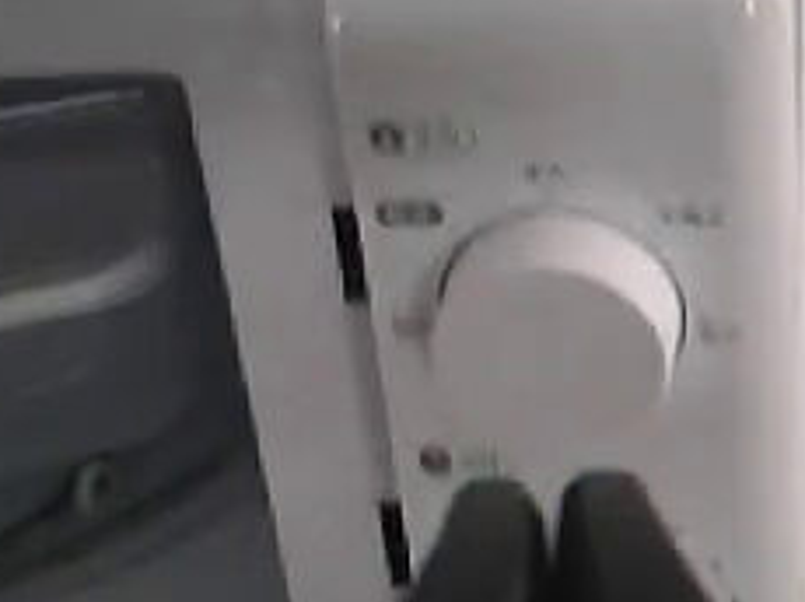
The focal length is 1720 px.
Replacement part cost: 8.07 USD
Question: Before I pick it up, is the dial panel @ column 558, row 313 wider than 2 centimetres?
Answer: Yes

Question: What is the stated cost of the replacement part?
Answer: The stated cost of the replacement part is 8.07 USD.

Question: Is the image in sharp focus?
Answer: No, the image is blurry, and the small printed markings cannot be read clearly.

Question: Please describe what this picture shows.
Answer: The picture shows a close view of a pale appliance, possibly a microwave oven, with a round knob on its panel, a dark glossy window on the left and two dark gripper fingers at the bottom edge.

